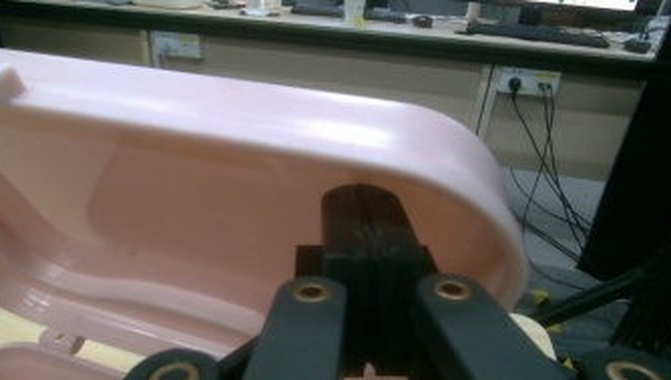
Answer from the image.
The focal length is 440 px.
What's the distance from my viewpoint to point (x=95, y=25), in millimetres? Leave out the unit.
1401
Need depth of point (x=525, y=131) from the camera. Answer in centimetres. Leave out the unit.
139.7
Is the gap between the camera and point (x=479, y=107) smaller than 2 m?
yes
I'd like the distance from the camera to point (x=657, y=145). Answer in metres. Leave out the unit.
1.040
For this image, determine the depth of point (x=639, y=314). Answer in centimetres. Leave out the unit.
111.1
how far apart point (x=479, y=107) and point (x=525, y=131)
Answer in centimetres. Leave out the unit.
16.1
